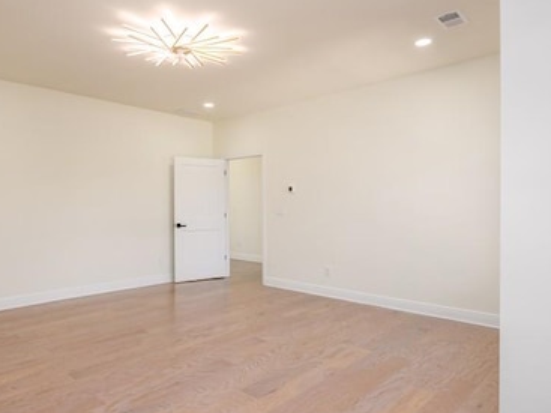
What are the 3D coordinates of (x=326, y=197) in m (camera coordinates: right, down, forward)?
(0.69, -0.13, 5.33)

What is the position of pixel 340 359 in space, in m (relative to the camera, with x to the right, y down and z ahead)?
(0.51, 1.25, 3.13)

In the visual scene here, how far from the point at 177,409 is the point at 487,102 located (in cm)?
399

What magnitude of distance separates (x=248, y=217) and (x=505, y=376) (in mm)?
6827

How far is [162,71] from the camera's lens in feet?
14.0

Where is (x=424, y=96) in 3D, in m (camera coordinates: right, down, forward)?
(1.67, -1.25, 4.45)

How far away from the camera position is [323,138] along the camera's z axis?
5.35 metres

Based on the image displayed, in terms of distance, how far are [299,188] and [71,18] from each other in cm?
354

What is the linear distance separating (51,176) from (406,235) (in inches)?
180

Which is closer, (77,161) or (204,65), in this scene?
(204,65)

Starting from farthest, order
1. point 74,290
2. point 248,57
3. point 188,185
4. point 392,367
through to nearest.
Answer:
1. point 188,185
2. point 74,290
3. point 248,57
4. point 392,367

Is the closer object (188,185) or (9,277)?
(9,277)

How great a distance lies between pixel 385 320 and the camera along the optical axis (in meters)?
4.21

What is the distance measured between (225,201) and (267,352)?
3763 mm

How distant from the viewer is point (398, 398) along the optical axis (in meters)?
2.51

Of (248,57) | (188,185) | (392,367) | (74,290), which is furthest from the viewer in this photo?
(188,185)

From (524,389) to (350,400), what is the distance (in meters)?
0.98

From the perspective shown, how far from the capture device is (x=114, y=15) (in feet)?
9.65

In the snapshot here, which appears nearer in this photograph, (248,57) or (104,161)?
(248,57)

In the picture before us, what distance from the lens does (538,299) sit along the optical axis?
1.91m

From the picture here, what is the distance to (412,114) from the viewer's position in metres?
4.55

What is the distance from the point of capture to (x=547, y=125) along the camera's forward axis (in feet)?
6.15

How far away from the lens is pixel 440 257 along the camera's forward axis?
4.35 m
